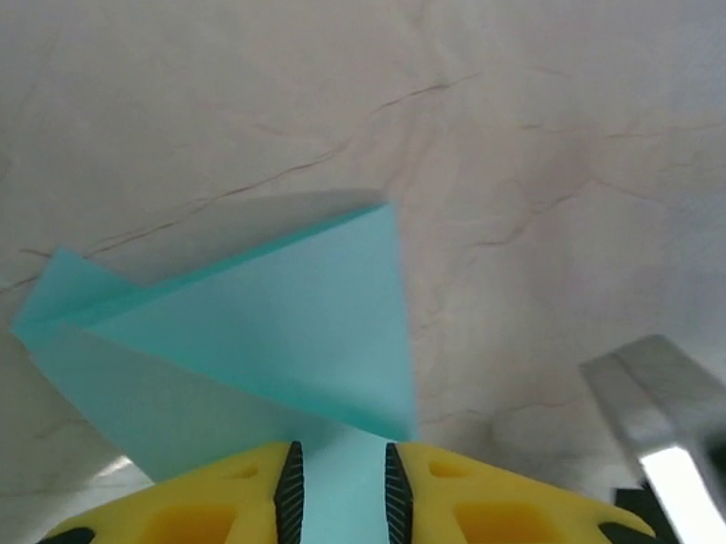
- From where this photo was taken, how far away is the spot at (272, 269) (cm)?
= 11.1
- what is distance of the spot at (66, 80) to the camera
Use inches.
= 3.3
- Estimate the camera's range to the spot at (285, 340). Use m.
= 0.117
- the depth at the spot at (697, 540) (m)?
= 0.119
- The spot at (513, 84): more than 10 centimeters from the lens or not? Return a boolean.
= true
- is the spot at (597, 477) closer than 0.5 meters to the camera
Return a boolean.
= true
